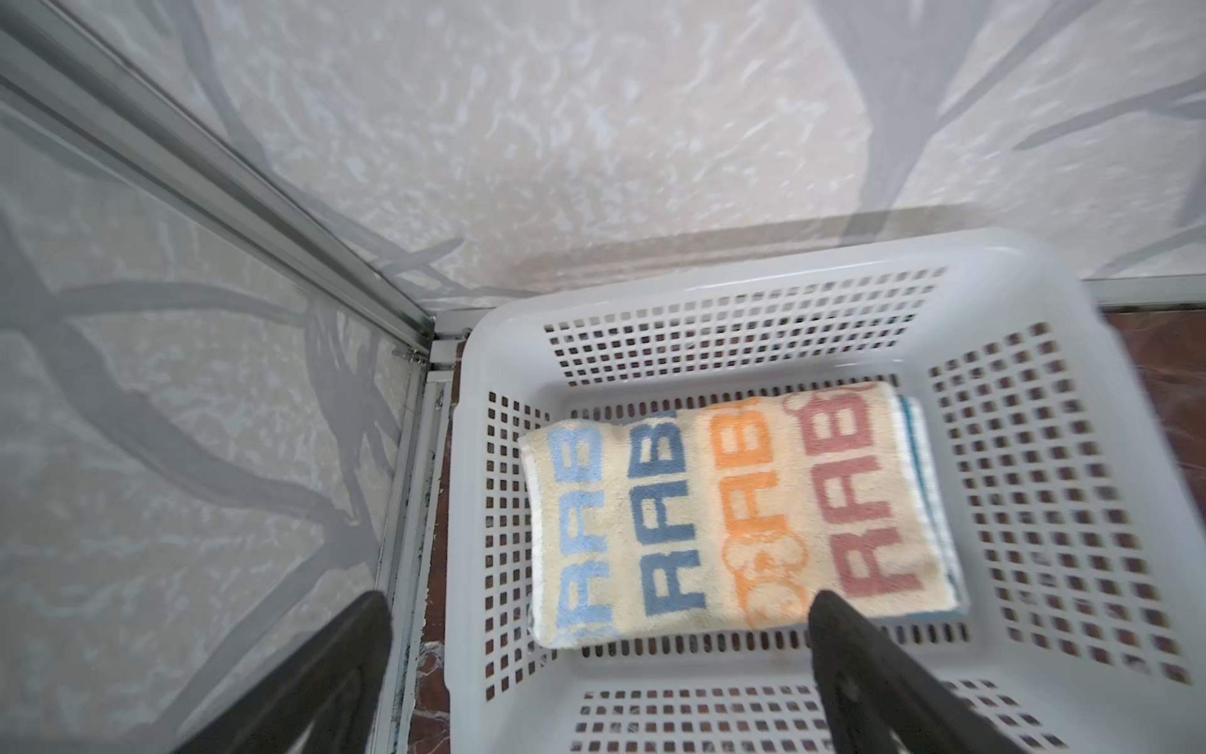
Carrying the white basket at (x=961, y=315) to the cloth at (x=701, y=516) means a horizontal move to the left in the frame.
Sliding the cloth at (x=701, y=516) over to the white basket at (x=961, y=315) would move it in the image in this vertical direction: up.
